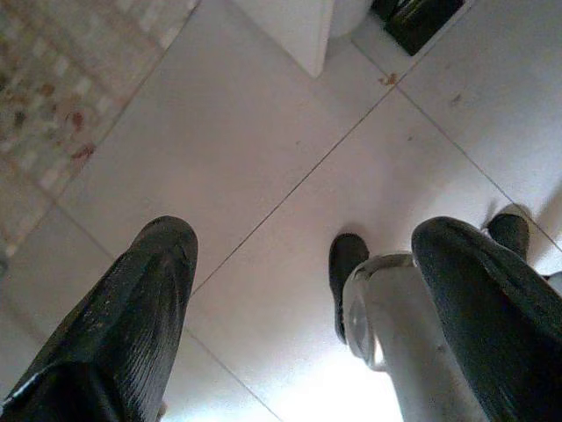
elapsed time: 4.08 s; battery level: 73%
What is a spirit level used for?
It is used to check whether a surface is perfectly horizontal or vertical.
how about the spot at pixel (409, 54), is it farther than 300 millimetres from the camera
Yes.
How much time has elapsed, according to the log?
The elapsed time is 4.08 s.
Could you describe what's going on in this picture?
The camera looks down at a pale tiled floor, with two dark gripper fingers reaching in from the bottom. Someone's dark shoes are visible on the right, next to a shiny greyish-white object. A patterned area with a pale, blotchy design fills the upper left corner.
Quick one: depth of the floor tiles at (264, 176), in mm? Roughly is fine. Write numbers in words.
Six hundred thirty-one millimetres.
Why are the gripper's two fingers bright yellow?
They aren't yellow; both fingers are black or very dark.
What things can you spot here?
Floor tiles, dark shoes, dark gripper fingers, a shiny greyish object, a patterned surface
